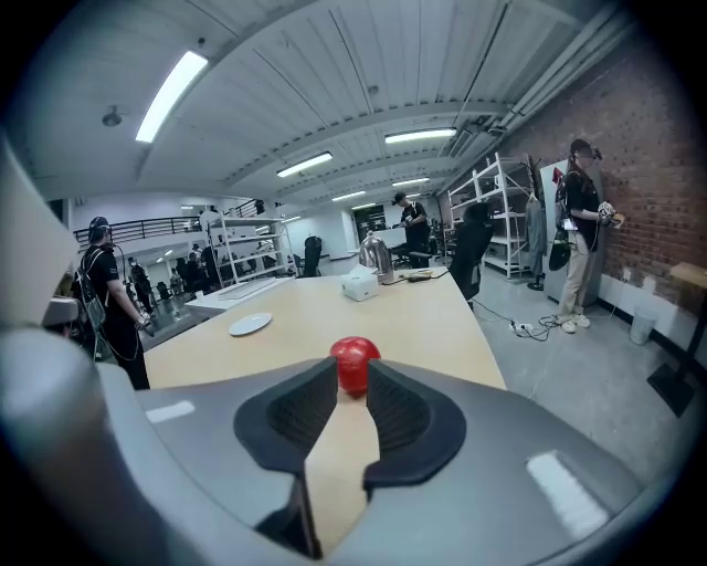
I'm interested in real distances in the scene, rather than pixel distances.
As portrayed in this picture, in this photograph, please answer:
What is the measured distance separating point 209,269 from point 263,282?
11.343ft

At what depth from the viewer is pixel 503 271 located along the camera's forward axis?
2.566 meters

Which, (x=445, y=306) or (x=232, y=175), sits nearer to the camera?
(x=445, y=306)

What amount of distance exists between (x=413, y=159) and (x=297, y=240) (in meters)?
4.417

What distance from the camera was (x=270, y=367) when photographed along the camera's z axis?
0.305 metres

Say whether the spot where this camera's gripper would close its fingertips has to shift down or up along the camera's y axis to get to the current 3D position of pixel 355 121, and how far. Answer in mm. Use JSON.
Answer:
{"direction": "up", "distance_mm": 2487}

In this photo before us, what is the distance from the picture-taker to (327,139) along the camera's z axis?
2.272 metres

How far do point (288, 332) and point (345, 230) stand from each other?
5.064m

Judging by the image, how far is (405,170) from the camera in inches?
174.96

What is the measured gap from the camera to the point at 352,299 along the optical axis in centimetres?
61.5

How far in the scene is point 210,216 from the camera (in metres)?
6.248

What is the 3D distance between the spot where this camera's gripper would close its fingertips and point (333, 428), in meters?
0.156

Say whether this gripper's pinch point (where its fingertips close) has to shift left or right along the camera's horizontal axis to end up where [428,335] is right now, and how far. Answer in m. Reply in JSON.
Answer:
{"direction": "right", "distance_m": 0.164}

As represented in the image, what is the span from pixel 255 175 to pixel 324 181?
1.846m

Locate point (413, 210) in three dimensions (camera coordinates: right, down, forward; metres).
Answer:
(0.954, -1.057, 2.498)

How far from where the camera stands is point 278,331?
1.495 ft

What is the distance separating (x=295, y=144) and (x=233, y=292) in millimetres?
2804

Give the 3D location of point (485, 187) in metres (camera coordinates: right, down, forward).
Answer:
(2.798, -1.900, 2.771)

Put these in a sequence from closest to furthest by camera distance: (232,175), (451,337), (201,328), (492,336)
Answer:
(451,337) → (201,328) → (492,336) → (232,175)

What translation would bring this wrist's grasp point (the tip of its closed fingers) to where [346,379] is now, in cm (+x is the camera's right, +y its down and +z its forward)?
(-0.4, 8.7, 9.9)

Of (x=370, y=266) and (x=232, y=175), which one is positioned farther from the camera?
(x=232, y=175)

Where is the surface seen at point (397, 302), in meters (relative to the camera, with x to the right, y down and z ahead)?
(0.136, 0.082, 0.518)

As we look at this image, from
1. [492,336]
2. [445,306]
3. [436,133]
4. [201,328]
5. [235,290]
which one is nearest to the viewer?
[445,306]

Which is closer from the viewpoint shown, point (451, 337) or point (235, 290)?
point (451, 337)

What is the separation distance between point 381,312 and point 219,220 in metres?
3.737

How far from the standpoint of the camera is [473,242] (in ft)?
3.558

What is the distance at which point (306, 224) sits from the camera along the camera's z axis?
550.9 centimetres
